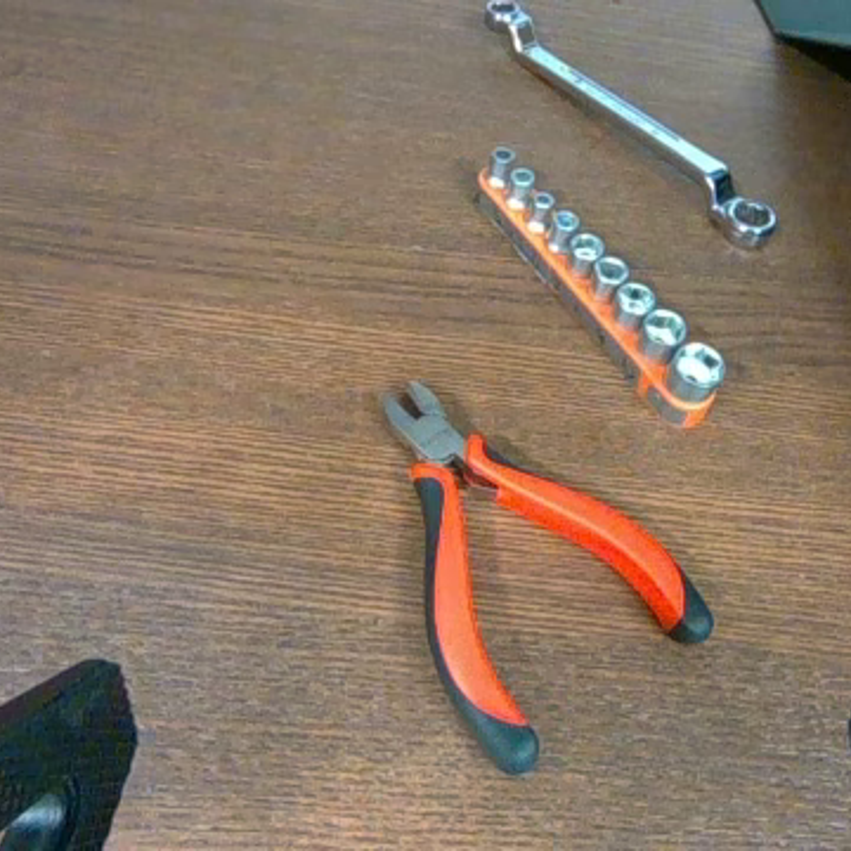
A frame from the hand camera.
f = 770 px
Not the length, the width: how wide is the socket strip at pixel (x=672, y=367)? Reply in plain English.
My estimate is 2.1 cm.

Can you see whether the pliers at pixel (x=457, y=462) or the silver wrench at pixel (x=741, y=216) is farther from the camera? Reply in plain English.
The silver wrench.

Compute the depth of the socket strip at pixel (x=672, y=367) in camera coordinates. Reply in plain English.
Estimated at 23.1 cm.

